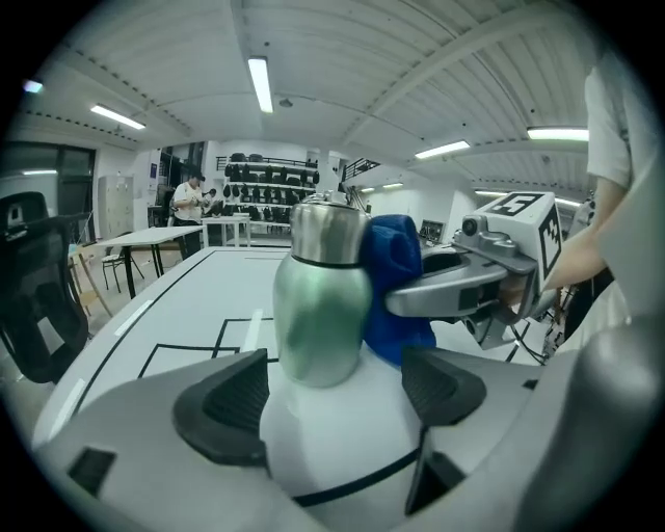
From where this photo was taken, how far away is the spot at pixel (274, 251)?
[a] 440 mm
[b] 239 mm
a
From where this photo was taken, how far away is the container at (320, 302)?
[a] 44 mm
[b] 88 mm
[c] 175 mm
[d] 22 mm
b
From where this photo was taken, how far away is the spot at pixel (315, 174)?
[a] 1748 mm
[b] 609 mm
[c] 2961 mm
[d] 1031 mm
c
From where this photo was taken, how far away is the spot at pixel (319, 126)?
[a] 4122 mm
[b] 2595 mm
b
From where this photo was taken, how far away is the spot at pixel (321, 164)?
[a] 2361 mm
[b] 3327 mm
b
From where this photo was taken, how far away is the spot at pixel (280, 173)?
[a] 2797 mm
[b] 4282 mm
a
